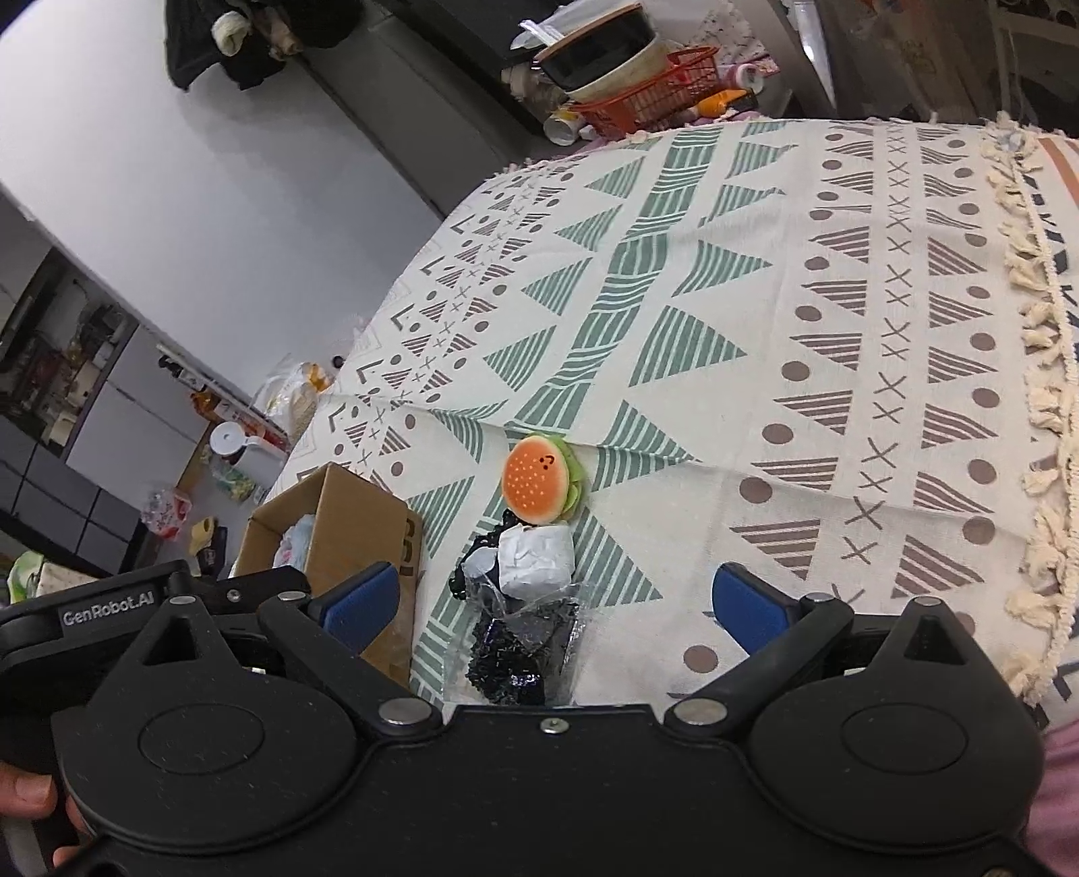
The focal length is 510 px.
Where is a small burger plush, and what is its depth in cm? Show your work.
Position in the image: (541, 473)
Endpoints: (502, 473), (581, 486)
Apparent size = sqrt((581 - 502)^2 + (486 - 473)^2) = 80 px
True size ≈ 5.2 cm
Distance from the camera = focal length * true size / apparent size = 510 * 5.2 / 80 = 33.1 cm
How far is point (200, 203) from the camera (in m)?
1.05
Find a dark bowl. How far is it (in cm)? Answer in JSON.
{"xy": [605, 44], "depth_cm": 45.9}
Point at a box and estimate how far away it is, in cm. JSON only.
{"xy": [361, 525], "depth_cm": 33.8}
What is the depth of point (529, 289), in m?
0.48
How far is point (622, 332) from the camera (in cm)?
37.3
